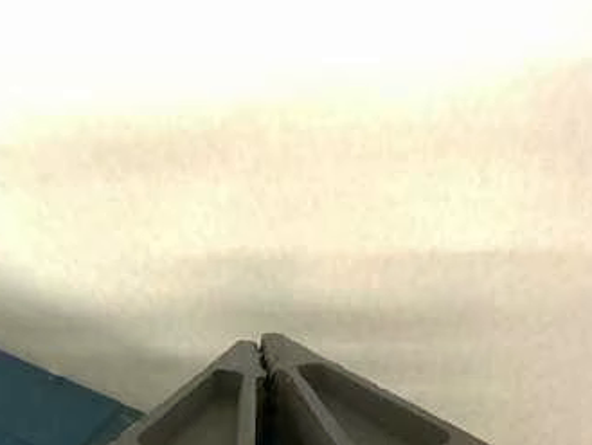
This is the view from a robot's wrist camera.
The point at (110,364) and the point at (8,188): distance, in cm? About 7.1 centimetres.
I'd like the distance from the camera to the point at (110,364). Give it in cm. About 25.6 centimetres.
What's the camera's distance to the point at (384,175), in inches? About 10.4 inches.
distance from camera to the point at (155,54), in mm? About 264 millimetres.
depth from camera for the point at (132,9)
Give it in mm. About 264 millimetres.
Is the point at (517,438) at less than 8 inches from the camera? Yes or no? No.
